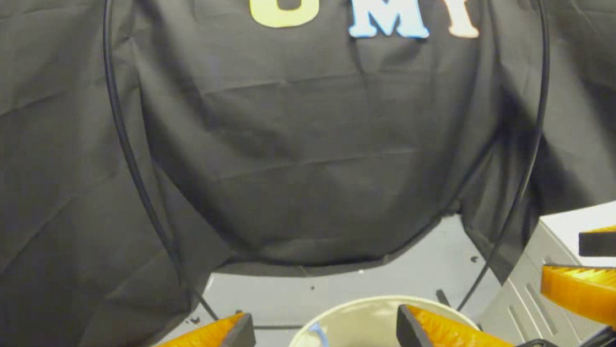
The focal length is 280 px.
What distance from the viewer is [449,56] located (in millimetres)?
827

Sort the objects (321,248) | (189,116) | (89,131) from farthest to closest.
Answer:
(321,248) → (189,116) → (89,131)

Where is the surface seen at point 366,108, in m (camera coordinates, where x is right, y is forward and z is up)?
(0.203, 0.898, 0.258)

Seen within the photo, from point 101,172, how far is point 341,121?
2.976 ft

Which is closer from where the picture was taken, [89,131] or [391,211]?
[89,131]

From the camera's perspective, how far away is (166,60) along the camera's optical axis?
2.759ft

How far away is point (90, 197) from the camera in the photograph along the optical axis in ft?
2.377

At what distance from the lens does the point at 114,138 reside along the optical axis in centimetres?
83.2

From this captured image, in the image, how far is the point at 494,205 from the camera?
1.238 meters

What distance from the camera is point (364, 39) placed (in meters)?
0.806

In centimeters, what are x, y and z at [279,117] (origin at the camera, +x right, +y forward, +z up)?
(-9.9, 92.1, 22.1)

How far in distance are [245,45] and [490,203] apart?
1486 millimetres

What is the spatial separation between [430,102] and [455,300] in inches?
43.47

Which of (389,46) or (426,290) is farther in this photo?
(426,290)

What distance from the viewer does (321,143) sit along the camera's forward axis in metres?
0.962

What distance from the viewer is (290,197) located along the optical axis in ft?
3.561

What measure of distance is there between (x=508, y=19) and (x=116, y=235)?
1905 mm
